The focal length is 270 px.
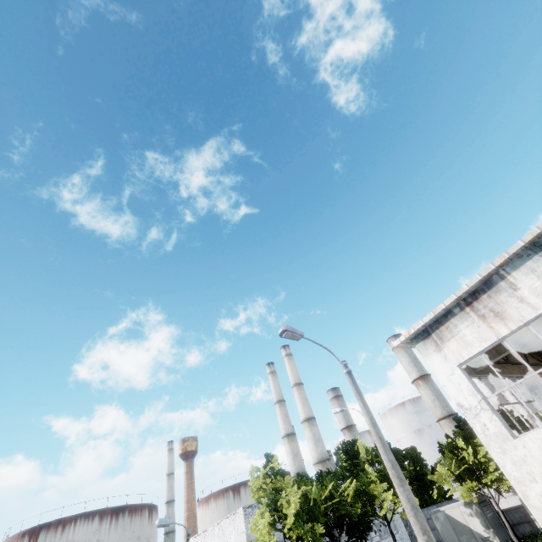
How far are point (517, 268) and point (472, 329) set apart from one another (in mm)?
2708

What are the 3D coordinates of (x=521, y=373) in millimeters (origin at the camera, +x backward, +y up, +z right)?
(-15148, -5752, 13989)

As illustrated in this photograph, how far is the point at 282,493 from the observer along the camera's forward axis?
19969 mm

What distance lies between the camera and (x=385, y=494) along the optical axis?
74.3ft

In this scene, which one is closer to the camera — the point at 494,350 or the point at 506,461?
the point at 506,461

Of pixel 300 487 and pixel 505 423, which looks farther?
pixel 300 487

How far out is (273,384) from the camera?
187 feet

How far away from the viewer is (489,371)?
1344 centimetres

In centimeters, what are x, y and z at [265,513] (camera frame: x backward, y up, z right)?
(-1925, -1723, -39)

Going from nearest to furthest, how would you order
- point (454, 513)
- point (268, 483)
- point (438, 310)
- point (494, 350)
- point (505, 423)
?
point (505, 423)
point (438, 310)
point (494, 350)
point (268, 483)
point (454, 513)

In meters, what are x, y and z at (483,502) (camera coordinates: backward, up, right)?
(-24.78, -21.18, 19.40)

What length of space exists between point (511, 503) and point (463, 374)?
2717cm

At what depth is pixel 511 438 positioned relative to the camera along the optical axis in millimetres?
9008

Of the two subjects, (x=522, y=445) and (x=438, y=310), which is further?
(x=438, y=310)

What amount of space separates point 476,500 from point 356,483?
1142cm

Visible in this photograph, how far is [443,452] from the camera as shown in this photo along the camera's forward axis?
2578 centimetres

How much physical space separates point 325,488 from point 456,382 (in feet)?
53.7

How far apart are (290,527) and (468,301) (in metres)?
20.1

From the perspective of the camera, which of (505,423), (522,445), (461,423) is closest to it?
(522,445)

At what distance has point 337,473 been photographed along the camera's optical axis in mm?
23219

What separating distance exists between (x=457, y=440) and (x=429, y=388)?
57.3m

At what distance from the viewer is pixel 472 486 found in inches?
957

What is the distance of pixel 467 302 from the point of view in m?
10.9
